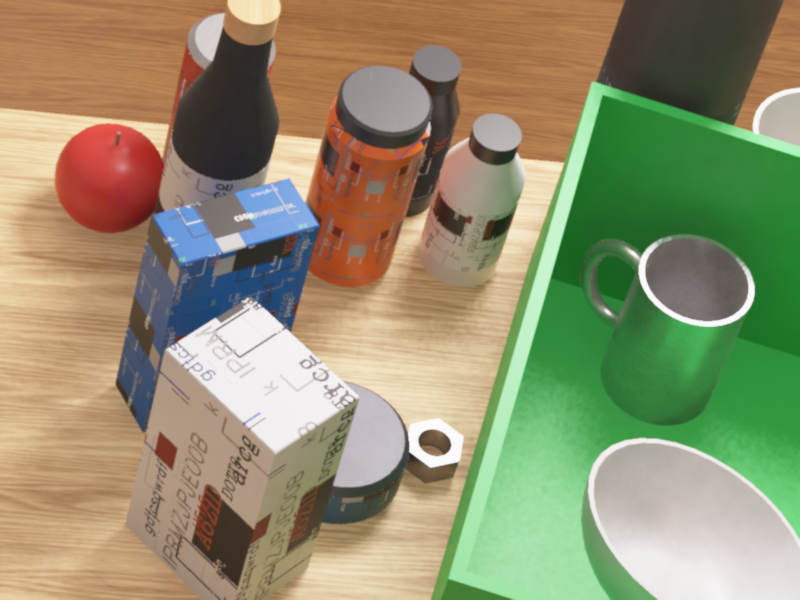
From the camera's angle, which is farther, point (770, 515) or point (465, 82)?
point (465, 82)

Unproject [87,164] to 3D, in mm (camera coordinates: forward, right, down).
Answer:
(2049, -187, -81)

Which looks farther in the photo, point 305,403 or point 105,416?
point 105,416

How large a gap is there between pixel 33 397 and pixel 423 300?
25.9 centimetres

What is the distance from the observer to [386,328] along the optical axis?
208.8cm

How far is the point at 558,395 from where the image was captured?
6.813 ft

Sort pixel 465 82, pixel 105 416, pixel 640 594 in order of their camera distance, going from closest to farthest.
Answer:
pixel 640 594 → pixel 105 416 → pixel 465 82

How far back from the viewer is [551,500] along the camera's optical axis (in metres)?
2.024

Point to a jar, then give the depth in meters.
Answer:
(367, 173), 2.016 meters

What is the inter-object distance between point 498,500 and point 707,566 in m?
0.154

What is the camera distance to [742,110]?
129.33 inches

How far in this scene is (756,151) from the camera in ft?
6.608

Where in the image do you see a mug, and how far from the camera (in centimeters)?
(669, 324), 201.0 centimeters

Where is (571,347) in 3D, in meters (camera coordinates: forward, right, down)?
(2.103, 0.105, 0.029)

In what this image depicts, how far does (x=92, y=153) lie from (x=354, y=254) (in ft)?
0.555

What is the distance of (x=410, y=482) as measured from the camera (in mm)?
2016

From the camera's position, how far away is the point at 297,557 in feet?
6.352

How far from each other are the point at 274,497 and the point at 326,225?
264 millimetres

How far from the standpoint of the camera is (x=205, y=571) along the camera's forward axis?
1.915 m
